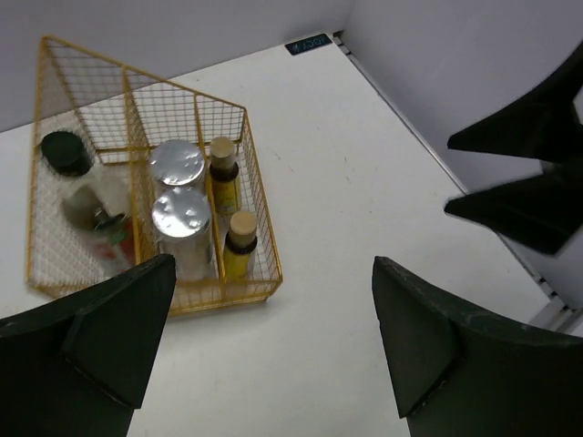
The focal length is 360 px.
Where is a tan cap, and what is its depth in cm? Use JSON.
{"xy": [243, 223], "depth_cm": 36.3}
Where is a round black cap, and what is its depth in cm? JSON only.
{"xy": [64, 149], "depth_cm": 25.4}
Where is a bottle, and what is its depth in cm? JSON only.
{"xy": [223, 168], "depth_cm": 41.6}
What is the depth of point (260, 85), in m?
0.687
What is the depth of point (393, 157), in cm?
68.2
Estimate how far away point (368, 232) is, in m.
0.607
